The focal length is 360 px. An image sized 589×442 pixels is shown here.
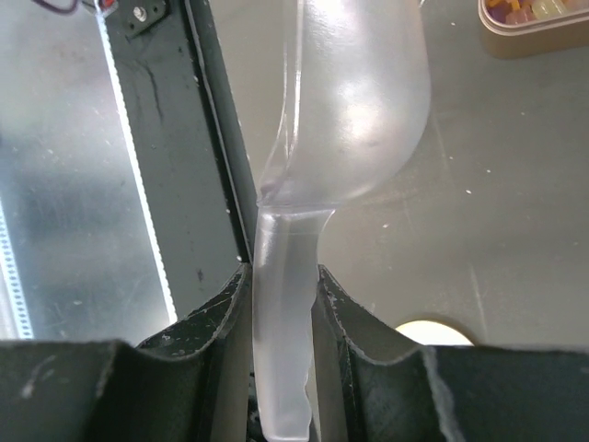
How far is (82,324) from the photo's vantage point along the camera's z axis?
0.54 meters

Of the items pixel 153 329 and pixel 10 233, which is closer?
pixel 153 329

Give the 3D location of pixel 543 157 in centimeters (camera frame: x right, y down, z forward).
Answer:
(18.0, -4.9, 25.8)

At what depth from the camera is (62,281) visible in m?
0.55

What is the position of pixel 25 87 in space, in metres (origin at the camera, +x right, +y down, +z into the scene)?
(-0.409, -0.207, 0.542)

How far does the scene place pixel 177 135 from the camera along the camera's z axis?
412 millimetres

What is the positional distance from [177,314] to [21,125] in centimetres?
40.3

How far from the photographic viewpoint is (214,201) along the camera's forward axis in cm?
39.8

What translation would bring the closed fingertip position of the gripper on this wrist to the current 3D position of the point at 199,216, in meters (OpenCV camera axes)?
(-0.104, -0.028, 0.261)

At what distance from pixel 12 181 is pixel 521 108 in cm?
71.0

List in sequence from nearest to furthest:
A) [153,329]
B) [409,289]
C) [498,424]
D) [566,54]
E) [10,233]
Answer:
1. [498,424]
2. [566,54]
3. [409,289]
4. [153,329]
5. [10,233]

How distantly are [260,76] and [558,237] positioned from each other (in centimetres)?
29.1

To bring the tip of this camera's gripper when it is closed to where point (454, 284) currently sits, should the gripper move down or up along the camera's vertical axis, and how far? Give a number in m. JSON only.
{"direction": "down", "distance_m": 0.030}

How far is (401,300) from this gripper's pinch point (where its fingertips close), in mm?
202

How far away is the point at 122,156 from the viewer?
457 millimetres

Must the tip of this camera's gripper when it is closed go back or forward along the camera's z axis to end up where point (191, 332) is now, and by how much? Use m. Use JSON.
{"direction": "back", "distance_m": 0.068}

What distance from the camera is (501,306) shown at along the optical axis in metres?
0.28

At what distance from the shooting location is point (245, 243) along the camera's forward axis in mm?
398

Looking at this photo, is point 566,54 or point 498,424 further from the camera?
point 566,54

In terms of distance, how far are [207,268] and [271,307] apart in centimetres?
28.8

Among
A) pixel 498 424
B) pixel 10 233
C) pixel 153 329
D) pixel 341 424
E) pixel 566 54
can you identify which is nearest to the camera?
pixel 498 424

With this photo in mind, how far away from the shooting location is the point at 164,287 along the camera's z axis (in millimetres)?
448

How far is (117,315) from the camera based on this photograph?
0.50m

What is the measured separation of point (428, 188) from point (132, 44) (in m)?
0.38

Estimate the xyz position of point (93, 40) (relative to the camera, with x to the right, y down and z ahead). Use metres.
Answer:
(-0.260, -0.236, 0.460)

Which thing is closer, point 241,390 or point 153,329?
point 241,390

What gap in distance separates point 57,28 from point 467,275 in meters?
0.60
